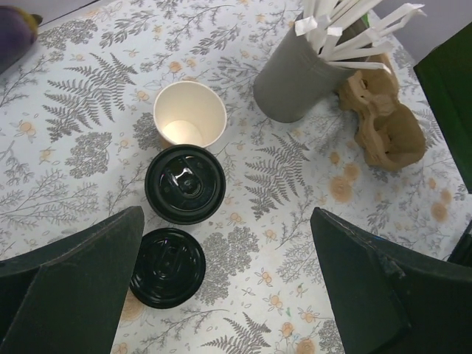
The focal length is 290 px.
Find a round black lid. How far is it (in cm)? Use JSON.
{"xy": [171, 265], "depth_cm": 34.7}
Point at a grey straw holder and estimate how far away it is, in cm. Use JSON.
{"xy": [296, 77], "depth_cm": 38.4}
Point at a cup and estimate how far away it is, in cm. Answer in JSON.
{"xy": [189, 110], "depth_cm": 40.1}
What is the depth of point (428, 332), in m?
0.064
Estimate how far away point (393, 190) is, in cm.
52.3
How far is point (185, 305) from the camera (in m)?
0.377
